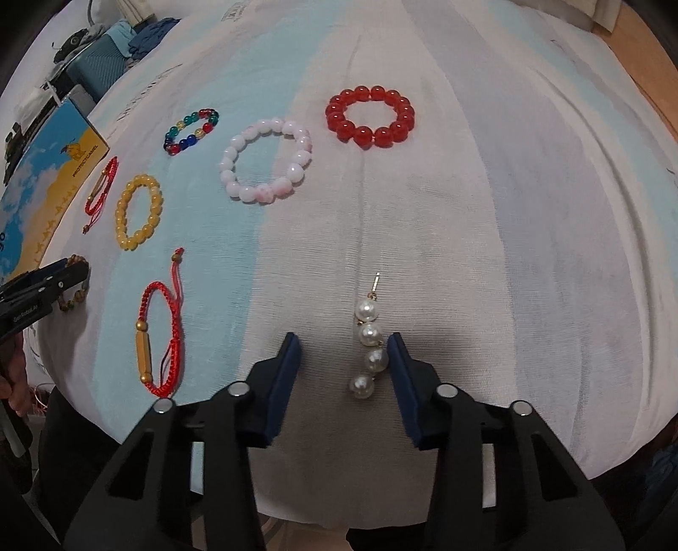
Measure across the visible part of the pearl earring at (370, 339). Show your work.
Actual size ≈ 6.0 cm
Edge pixels: (366, 398), (375, 276)
Size in pixels = sqrt((375 - 366)^2 + (398 - 276)^2) = 122 px
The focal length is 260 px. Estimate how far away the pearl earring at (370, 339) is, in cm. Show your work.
Distance from the camera = focal length * actual size / size in pixels = 260 * 6.0 / 122 = 12.8 cm
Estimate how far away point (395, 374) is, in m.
0.099
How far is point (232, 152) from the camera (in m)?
0.163
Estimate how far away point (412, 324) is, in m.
0.122
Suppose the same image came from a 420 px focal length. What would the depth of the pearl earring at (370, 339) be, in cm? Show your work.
Distance from the camera = focal length * actual size / size in pixels = 420 * 6.0 / 122 = 20.7 cm
